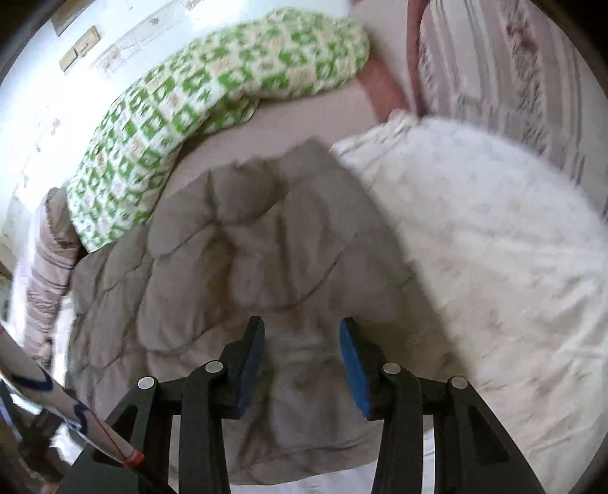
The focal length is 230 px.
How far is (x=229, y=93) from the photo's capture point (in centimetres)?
25.2

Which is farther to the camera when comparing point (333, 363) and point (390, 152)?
point (390, 152)

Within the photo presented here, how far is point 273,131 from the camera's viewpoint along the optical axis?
37.1 cm

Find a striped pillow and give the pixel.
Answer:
(513, 75)

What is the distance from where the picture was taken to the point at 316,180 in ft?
0.670

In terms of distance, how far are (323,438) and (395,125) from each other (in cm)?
46.9

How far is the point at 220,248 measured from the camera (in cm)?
18.4

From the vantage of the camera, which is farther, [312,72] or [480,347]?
[312,72]

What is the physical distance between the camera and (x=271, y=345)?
138 millimetres

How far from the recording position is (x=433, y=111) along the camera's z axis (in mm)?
359

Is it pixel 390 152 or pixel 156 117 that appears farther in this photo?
pixel 390 152

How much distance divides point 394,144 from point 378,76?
0.180 meters

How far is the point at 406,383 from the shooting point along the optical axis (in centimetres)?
6.5

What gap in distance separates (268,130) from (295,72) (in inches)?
4.86

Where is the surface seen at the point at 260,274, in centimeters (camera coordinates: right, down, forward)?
(-2.9, 0.9, 16.5)

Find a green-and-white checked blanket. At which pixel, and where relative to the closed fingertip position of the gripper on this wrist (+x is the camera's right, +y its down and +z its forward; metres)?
(198, 98), offset (-0.147, -0.272, 0.121)

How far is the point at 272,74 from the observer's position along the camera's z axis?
256 mm

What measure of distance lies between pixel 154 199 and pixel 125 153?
0.360ft

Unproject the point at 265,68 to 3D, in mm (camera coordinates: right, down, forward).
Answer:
(-51, -280, 249)
